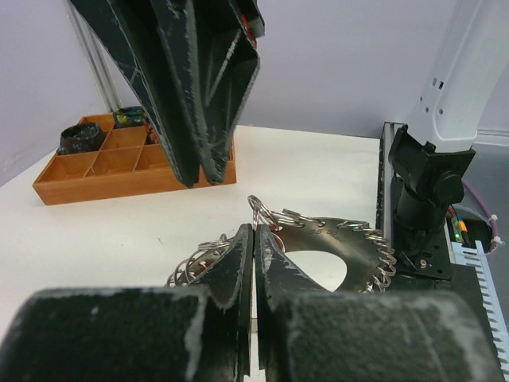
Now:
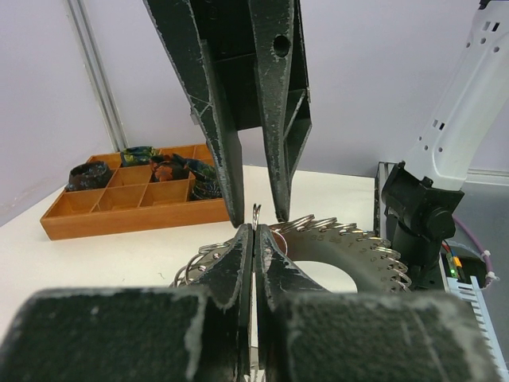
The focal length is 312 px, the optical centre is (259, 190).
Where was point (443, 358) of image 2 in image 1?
on the gripper
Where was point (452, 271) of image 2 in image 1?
[456, 236]
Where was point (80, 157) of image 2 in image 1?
[71, 118]
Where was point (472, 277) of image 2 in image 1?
[476, 242]
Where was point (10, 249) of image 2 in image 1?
[5, 215]
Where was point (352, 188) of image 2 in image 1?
[356, 149]
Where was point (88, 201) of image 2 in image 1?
[82, 165]
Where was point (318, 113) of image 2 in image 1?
[322, 69]
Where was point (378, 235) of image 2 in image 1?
[381, 200]
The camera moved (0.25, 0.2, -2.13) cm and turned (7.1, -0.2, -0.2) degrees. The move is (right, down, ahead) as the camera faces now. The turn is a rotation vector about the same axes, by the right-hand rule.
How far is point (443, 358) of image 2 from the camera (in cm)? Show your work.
Match in image 1: it moves with the camera, so can't triangulate
Estimated depth: about 2.9 cm
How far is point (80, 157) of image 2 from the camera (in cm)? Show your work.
Match in image 1: (71, 118)
Lens distortion: small
Without the rotation = (71, 118) rotated by (-7.1, 0.2, 0.2) degrees = (76, 157)
Parallax in x = 76 - 80 = -4 px, too small to triangulate
Estimated depth: about 80.5 cm
